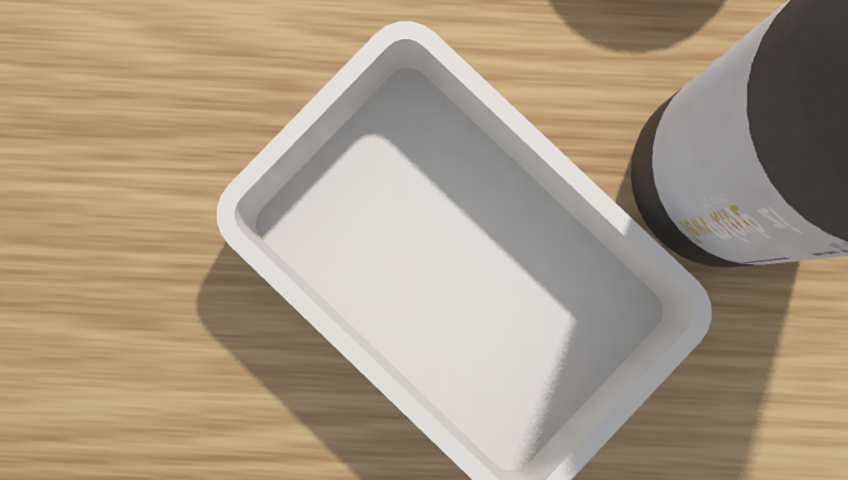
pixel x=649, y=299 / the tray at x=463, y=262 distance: 0.076 metres.
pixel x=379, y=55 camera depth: 0.371 metres.
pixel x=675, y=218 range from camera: 0.371 metres.
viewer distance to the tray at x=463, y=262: 0.412 metres.
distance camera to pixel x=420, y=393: 0.403 metres.
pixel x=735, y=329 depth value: 0.414 metres.
